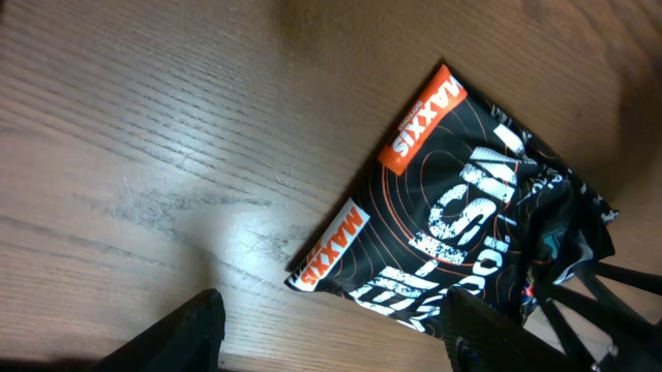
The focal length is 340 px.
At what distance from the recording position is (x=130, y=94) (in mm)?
195

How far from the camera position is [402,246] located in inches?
8.99

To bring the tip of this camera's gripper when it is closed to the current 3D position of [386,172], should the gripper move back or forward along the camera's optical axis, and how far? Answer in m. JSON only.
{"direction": "forward", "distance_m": 0.126}

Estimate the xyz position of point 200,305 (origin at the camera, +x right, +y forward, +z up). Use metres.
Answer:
(-0.032, 0.080, -0.029)

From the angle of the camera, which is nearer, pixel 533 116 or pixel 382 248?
pixel 382 248

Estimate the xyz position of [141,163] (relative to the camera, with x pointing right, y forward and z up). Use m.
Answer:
(-0.123, 0.214, 0.015)

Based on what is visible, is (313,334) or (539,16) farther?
(313,334)

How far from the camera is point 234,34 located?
0.191 m

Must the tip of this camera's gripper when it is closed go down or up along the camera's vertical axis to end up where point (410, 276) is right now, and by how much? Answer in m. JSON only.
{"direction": "down", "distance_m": 0.031}

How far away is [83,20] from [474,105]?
228mm

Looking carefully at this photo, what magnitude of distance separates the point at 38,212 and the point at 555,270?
1.182 feet

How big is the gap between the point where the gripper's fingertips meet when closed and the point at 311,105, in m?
0.150

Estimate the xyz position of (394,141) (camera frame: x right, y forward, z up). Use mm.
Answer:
(40, 221, 30)

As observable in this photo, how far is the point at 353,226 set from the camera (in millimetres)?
231

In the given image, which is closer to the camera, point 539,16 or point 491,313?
point 491,313

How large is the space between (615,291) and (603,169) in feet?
0.587

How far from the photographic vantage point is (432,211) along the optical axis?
0.220 m

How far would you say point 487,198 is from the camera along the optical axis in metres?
0.226

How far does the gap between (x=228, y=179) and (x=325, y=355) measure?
0.211 meters

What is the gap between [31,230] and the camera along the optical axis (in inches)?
8.69

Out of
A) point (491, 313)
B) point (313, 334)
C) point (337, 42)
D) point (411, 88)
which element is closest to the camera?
point (491, 313)

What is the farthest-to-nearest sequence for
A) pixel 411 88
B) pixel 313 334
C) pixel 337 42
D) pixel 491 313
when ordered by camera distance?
pixel 313 334 → pixel 411 88 → pixel 337 42 → pixel 491 313

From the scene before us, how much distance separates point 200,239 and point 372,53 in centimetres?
17.7

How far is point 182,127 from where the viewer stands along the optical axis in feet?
0.686

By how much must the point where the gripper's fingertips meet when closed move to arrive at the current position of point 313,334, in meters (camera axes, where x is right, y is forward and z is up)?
(-0.018, 0.220, -0.105)

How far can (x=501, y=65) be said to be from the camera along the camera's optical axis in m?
0.229
